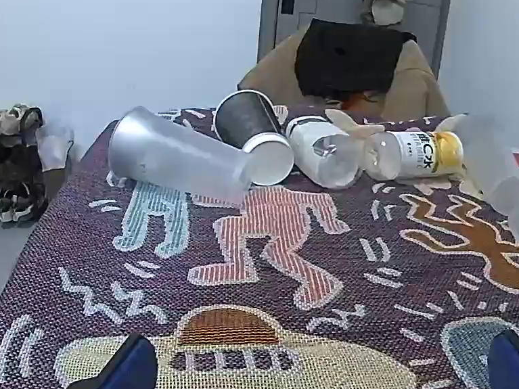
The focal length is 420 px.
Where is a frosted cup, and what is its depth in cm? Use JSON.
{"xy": [157, 151], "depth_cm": 41.5}
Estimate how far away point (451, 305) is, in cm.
33.0
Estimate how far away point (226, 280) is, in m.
0.33
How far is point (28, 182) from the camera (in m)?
1.55
